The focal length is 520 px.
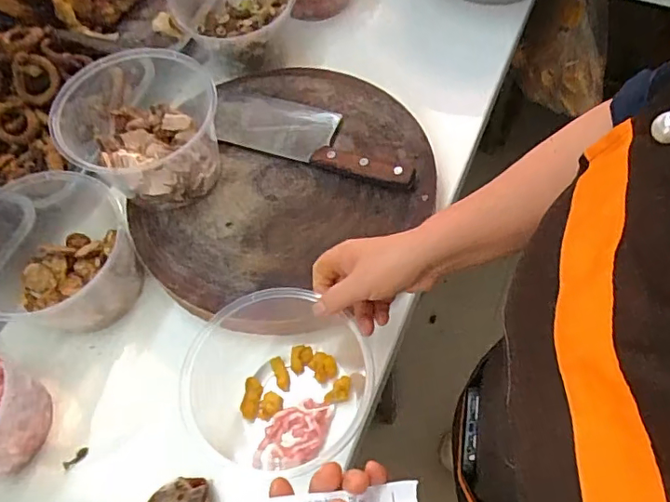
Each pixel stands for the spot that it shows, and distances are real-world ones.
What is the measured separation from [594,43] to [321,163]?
0.774 meters

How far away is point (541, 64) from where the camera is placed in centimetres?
109.7

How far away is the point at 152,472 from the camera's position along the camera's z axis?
55.9 centimetres

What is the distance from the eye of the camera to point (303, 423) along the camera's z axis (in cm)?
53.2

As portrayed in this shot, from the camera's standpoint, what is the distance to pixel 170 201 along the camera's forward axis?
625mm

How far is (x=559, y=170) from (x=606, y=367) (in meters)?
0.257

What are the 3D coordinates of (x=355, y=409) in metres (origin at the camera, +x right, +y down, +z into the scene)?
(0.023, 0.167, 0.538)

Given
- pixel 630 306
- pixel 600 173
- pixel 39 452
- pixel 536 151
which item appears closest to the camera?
pixel 630 306

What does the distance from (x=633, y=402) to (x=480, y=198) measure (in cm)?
27.6

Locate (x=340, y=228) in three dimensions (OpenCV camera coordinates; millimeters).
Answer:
(9, -26, 618)

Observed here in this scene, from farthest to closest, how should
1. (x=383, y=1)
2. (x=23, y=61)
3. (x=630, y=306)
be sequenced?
(x=383, y=1) > (x=23, y=61) > (x=630, y=306)

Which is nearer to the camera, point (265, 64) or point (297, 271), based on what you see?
point (297, 271)

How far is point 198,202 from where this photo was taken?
64.4cm

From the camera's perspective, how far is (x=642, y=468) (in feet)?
0.597

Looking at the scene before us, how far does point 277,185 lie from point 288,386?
0.806ft

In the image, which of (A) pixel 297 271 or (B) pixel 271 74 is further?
(B) pixel 271 74

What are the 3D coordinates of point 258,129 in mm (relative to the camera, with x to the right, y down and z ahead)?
(-96, -156, 696)

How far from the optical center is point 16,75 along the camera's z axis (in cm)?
76.3

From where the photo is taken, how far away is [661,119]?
7.45 inches

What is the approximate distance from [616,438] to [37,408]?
554mm

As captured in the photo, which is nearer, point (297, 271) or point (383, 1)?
point (297, 271)

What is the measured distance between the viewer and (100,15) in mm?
861

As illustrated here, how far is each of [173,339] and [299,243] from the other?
0.611ft
